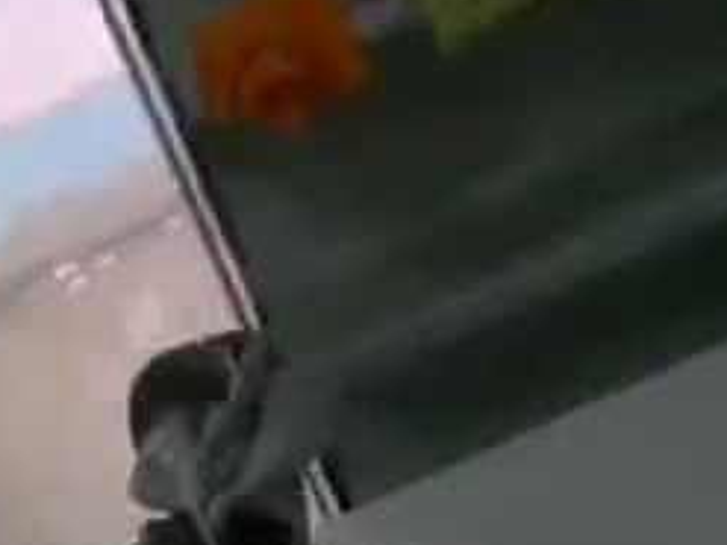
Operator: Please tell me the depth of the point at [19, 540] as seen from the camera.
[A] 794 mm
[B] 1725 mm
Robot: B
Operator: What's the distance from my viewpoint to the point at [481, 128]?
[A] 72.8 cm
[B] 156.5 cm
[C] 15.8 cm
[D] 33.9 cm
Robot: B
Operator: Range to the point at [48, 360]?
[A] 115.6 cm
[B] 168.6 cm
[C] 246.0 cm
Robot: B
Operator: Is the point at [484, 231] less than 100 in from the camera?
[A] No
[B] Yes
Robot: B
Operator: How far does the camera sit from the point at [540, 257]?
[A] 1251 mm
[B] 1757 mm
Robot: A
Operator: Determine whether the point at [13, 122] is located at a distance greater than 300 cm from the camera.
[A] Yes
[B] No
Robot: B
